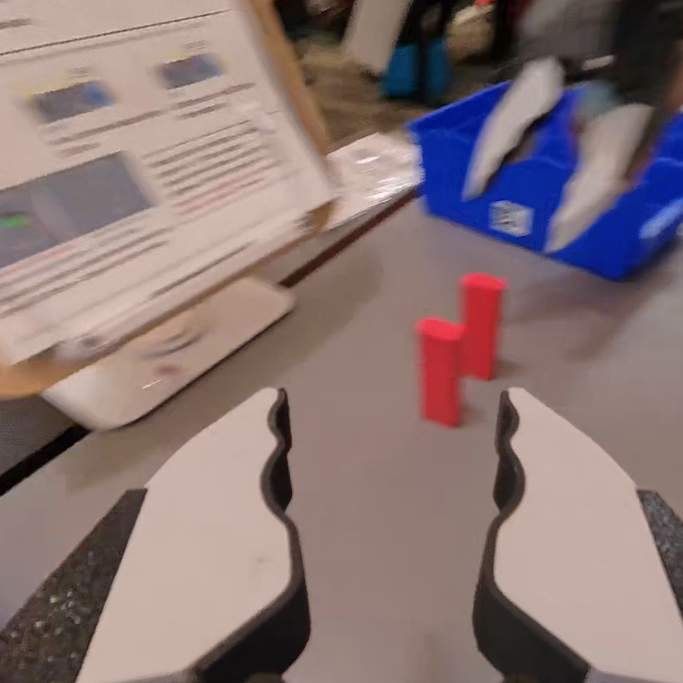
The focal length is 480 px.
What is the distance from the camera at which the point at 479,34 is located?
4687 millimetres

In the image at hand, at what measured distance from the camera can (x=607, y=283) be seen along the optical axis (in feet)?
1.622

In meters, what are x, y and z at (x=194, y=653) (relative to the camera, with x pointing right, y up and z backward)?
(-0.019, -0.041, -0.059)

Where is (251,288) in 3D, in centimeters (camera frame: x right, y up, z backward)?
(-9.2, 4.8, -55.6)

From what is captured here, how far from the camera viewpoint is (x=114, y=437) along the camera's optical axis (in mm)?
410

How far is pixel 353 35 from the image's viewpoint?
11.151ft

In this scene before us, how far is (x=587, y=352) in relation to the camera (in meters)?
0.418

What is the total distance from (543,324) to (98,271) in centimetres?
36.8

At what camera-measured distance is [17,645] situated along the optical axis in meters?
0.063

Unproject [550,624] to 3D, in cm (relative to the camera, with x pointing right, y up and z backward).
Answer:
(2.9, -3.9, -5.7)

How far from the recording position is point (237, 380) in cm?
44.6

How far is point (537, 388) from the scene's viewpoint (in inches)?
15.38

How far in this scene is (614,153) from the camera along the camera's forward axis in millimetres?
313
